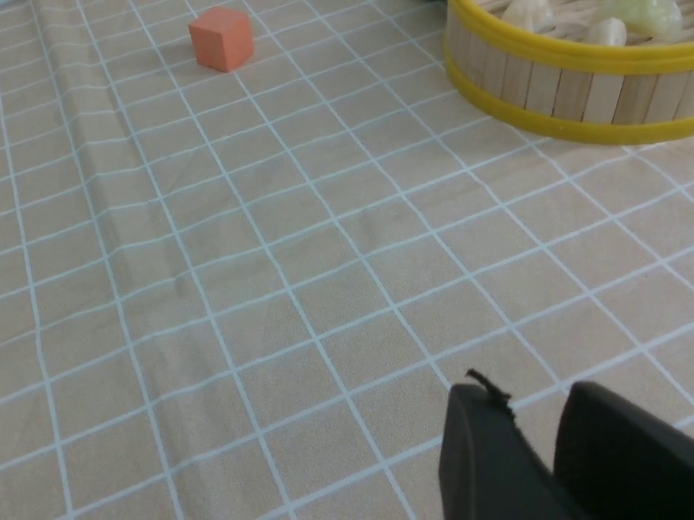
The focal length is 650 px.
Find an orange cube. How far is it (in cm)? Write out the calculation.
Pixel: (220, 29)
Opposite edges: (192, 45), (251, 33)
Span in the image = √((251 - 192)² + (45 - 33)²) = 60 px
True span ≈ 5.1 cm
Distance from the camera = focal length × true span / span in the image = 650 × 5.1 / 60 = 55.2 cm
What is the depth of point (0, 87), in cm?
58.3
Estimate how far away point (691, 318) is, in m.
0.334
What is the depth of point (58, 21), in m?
0.645
